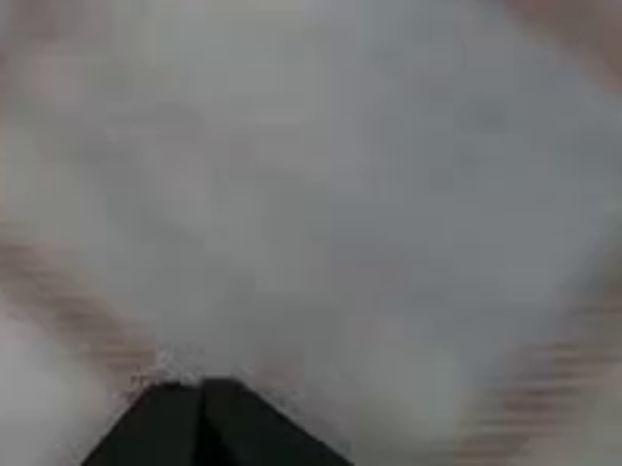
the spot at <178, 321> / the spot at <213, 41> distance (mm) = 34
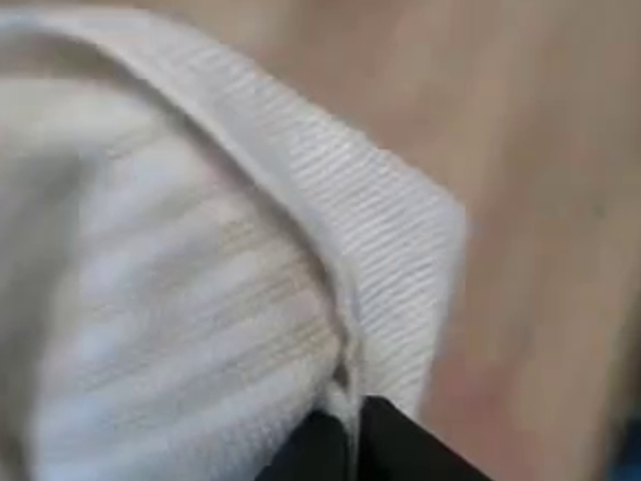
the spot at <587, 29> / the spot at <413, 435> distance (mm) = 517
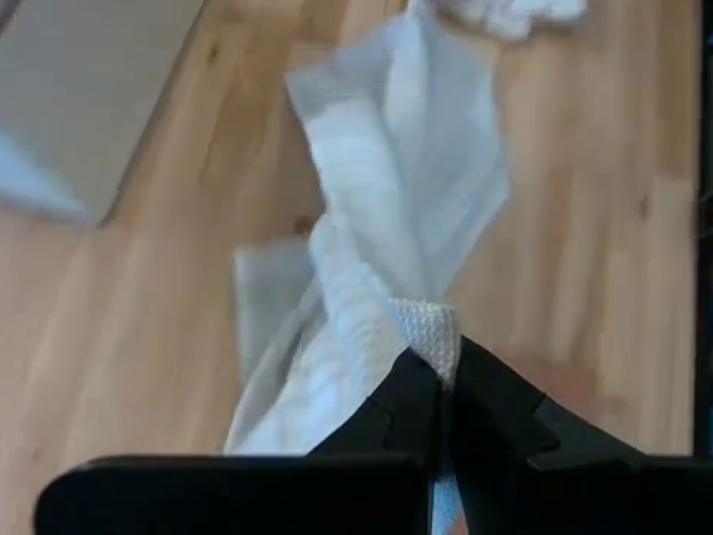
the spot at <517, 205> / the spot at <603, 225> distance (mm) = 95
